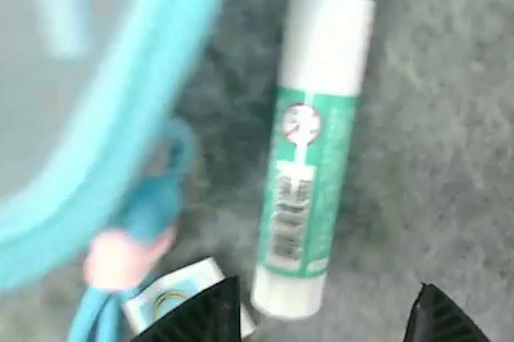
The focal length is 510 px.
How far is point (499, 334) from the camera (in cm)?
16.4
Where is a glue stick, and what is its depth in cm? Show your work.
Position in the image: (311, 210)
Endpoints: (269, 148), (346, 161)
Span in the image = √((346 - 269)² + (161 - 148)²) = 78 px
Physical span ≈ 2.0 cm
Distance = focal length · physical span / span in the image = 510 · 2.0 / 78 = 13.1 cm
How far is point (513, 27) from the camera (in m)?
0.137
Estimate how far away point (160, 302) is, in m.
0.147
